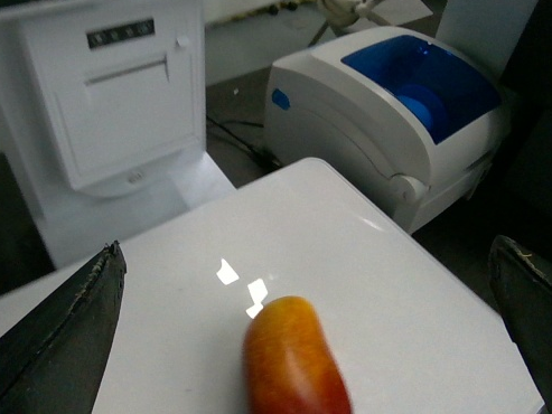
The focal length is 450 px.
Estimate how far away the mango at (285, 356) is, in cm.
27.9
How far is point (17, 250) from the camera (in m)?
0.464
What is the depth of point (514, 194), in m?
0.576
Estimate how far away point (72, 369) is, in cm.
7.8
